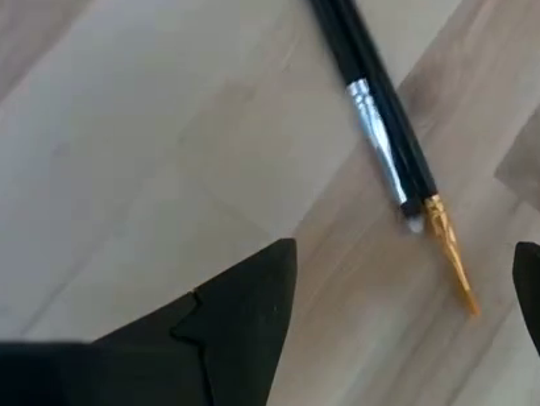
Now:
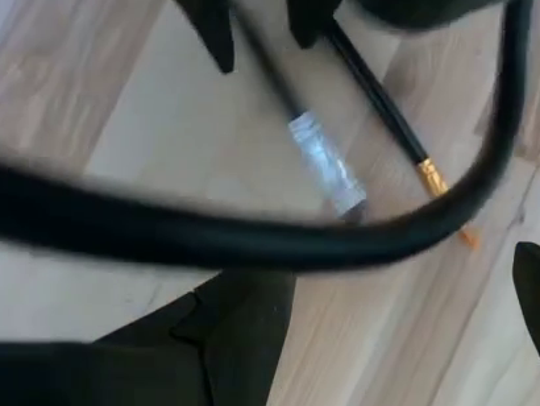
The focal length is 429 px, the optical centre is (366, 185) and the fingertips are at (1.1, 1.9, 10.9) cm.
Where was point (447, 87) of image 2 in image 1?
[472, 114]
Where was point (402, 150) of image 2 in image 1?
[406, 180]
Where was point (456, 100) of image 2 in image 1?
[480, 132]
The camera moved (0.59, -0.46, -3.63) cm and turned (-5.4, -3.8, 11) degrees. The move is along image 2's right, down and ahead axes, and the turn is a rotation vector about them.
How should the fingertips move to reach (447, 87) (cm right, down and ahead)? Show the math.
Match in image 1: (472, 114)
Lens distortion: small
Without the rotation = (472, 114) rotated by (5.4, 3.8, -11) degrees = (485, 48)
Parallax in y = 48 − 87 = -39 px
Pixels from centre = 48 − 185 = -137 px
Depth = (focal length × move down − pixels from centre × move ahead) / parallax = (429 × (-0.46) − (-137) × (-3.63)) / (-39) = (-197.34 − 497.31) / (-39) = -694.65 / (-39) = 17.8 cm
Right of the camera = (x − centre x) × depth / focal length = (447 − 366) × 17.8 / 429 = 3.4 cm
Down from the camera = (y − centre y) × depth / focal length = (87 − 185) × 17.8 / 429 = -4.1 cm
Offset = (right, down, depth) − fingertips = (3.4, -4.1, 17.8) − (1.1, 1.9, 10.9) = (2.3, -6.0, 6.9) cm
Between the fingers? no
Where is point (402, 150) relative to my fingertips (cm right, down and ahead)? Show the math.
Match in image 1: (406, 180)
Lens distortion: small
Without the rotation = (406, 180) rotated by (5.4, 3.8, -11) degrees = (429, 129)
Parallax in x = 429 − 402 = 27 px
Pixels from centre = 429 − 366 = 63 px
Depth = (focal length × move right − pixels from centre × move ahead) / parallax = (429 × 0.59 − 63 × (-3.63)) / 27 = (253.11 − (-228.69)) / 27 = 481.8 / 27 = 17.8 cm
Right of the camera = (x − centre x) × depth / focal length = (402 − 366) × 17.8 / 429 = 1.5 cm
Down from the camera = (y − centre y) × depth / focal length = (150 − 185) × 17.8 / 429 = -1.5 cm
Offset = (right, down, depth) − fingertips = (1.5, -1.5, 17.8) − (1.1, 1.9, 10.9) = (0.4, -3.4, 6.9) cm
Between the fingers? no
